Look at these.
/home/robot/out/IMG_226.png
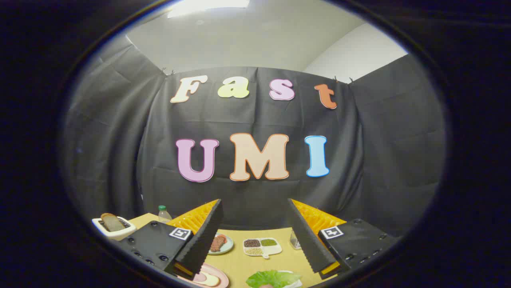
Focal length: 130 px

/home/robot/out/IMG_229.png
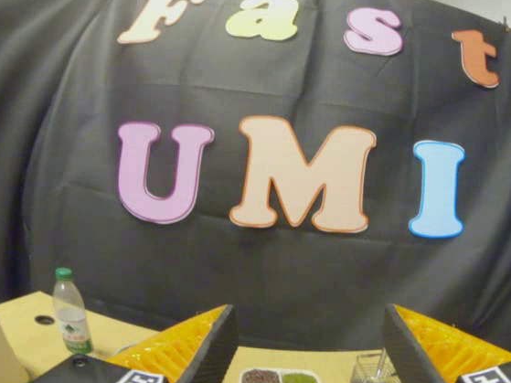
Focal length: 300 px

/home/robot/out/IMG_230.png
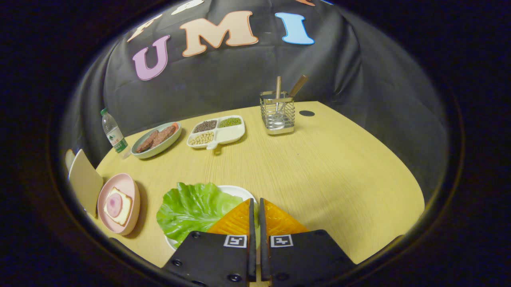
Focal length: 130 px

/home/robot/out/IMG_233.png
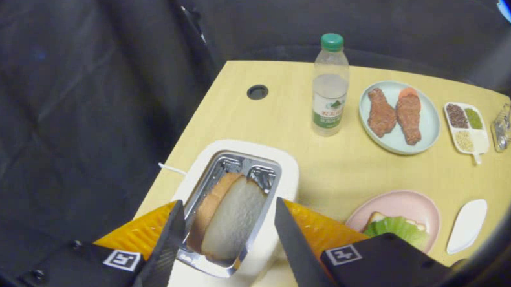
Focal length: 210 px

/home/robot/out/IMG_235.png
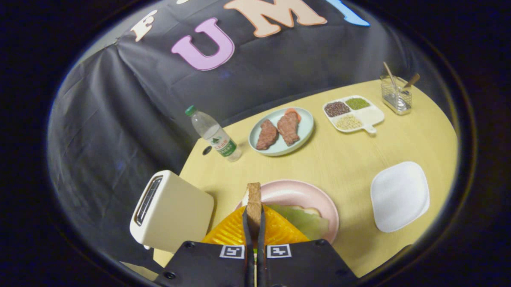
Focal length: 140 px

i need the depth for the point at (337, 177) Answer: Roughly 25.7 centimetres
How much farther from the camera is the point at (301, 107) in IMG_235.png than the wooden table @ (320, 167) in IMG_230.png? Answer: 26.9 centimetres
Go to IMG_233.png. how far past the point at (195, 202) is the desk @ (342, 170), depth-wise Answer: Roughly 17.7 centimetres
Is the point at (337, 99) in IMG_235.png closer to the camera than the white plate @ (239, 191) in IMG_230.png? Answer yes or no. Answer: No
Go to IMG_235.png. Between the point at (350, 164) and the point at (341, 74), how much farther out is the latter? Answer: Roughly 23.9 centimetres
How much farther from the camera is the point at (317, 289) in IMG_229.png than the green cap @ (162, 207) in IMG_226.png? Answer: 41.2 centimetres
